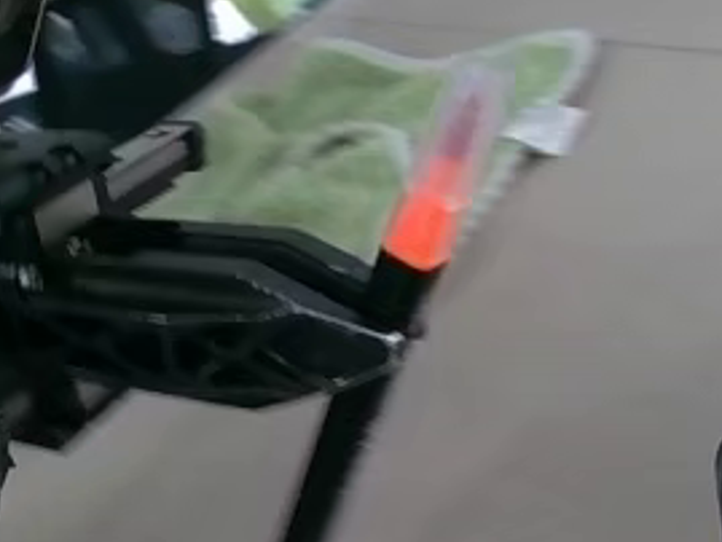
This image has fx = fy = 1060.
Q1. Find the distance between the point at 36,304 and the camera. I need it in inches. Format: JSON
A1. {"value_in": 7.8}

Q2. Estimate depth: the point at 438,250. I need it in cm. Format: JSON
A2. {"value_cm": 17.4}

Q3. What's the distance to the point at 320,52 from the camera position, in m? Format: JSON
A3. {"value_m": 0.582}

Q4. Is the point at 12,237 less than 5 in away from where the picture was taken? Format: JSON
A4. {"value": false}

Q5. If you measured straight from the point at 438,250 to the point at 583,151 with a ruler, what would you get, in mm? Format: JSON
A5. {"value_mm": 244}

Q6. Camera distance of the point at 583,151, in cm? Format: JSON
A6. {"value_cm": 40.6}

